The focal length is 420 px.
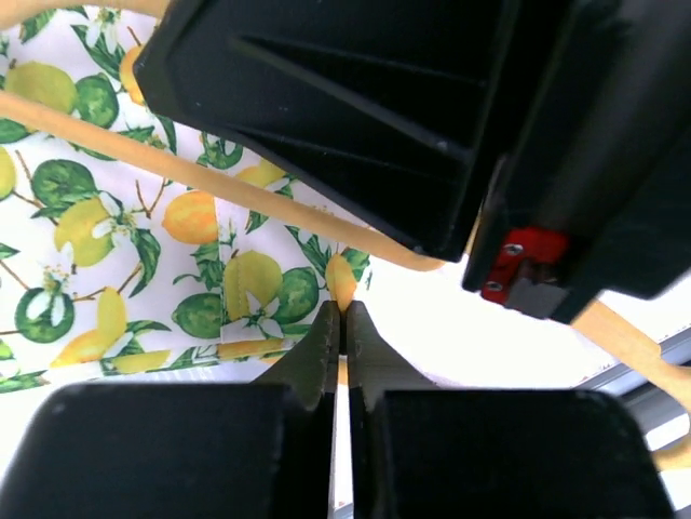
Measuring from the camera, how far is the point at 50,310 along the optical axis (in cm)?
15.9

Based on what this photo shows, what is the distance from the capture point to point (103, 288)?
16.2 centimetres

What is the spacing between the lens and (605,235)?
6.4 centimetres

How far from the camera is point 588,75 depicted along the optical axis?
1.99 inches

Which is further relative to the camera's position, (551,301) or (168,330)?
(168,330)

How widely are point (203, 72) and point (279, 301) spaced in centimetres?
9.4

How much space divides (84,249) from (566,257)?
0.540 ft

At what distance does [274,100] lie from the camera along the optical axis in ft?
0.301

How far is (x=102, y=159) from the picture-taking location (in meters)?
0.160

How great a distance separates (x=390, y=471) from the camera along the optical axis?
0.032 meters

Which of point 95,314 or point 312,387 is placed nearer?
point 312,387

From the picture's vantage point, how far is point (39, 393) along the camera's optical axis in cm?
16.0

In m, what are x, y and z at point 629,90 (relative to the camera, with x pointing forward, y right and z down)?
(0.050, 0.033, -0.021)

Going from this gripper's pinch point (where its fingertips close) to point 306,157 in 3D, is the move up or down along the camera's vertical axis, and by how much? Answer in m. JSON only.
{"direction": "up", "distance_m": 0.042}

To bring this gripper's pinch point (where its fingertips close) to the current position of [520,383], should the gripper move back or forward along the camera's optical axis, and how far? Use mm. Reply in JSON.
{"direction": "forward", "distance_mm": 27}

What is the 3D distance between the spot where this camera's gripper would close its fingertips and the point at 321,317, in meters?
0.024

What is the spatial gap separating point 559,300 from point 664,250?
0.019 meters

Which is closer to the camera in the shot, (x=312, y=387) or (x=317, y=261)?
(x=312, y=387)

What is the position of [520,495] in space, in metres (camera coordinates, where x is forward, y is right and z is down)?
(0.030, 0.012, 0.017)

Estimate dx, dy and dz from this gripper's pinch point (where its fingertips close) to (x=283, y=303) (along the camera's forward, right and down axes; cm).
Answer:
(1.9, -2.4, -0.2)

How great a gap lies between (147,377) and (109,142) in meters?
0.089

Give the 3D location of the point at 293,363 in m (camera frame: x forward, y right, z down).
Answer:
(0.091, -0.012, 0.022)

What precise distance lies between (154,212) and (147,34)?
0.069m

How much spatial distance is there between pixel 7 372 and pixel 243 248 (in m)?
0.099

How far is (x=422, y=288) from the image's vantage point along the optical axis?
170 mm
